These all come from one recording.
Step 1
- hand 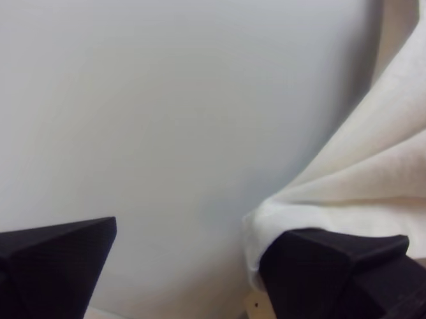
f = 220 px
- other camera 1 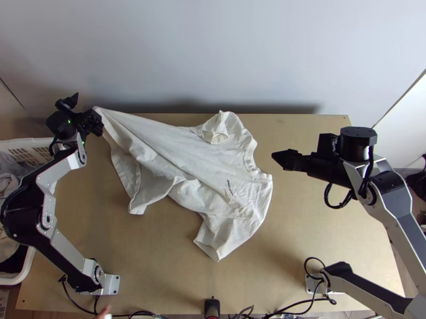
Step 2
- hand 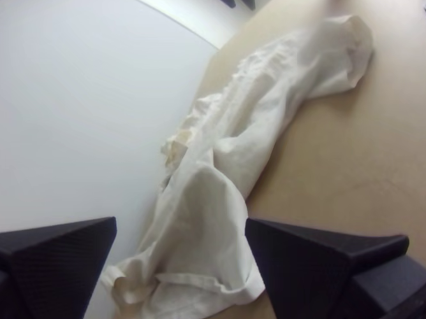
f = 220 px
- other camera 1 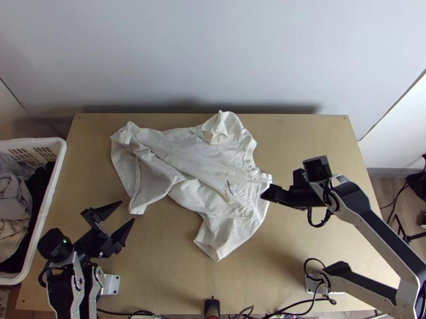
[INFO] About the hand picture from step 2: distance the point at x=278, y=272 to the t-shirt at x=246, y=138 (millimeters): 231
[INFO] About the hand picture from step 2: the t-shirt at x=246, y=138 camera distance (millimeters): 296
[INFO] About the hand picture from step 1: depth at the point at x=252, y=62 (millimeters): 315
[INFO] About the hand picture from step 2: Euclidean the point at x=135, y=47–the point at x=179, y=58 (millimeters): 227
